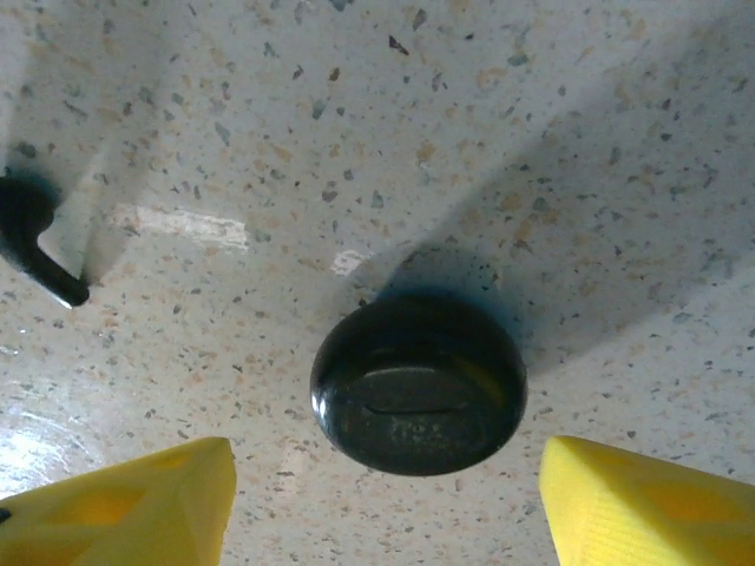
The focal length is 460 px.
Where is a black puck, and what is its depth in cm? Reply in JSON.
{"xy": [418, 382], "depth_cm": 9.4}
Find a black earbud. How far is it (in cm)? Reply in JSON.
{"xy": [32, 239], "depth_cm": 9.6}
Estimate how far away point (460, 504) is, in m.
0.148
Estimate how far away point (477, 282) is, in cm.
10.3
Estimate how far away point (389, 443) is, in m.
0.103
